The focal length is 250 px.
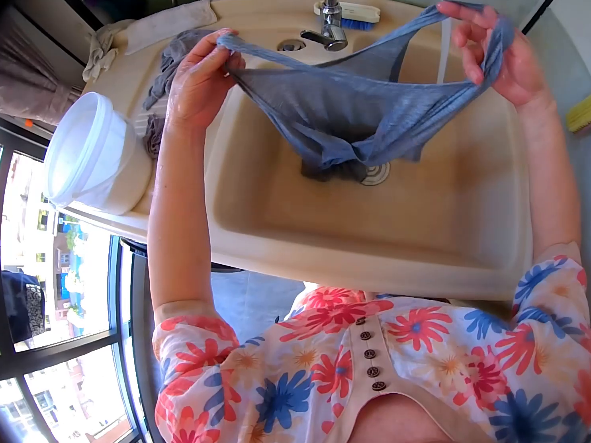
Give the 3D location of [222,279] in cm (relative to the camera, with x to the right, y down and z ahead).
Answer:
(-38.5, 30.3, 123.1)

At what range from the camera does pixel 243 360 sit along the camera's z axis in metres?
0.200

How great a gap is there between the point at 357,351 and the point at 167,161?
0.272 meters

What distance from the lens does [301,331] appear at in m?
0.283

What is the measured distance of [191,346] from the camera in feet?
0.621

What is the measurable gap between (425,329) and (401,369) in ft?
0.179

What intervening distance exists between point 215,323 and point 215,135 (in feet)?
1.059

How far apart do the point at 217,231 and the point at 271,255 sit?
0.102m

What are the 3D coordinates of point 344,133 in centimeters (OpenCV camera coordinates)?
(9.6, -17.6, 46.2)

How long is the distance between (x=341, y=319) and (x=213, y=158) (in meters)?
0.332

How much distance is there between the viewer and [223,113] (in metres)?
0.415

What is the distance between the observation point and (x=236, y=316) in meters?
1.273

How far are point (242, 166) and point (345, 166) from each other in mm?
271

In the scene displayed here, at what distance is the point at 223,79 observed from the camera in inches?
10.32

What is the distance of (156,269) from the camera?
229mm

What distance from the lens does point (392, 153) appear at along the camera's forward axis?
343 millimetres

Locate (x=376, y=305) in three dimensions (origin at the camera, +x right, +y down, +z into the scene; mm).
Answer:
(107, 115, 305)

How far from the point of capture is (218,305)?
1238mm
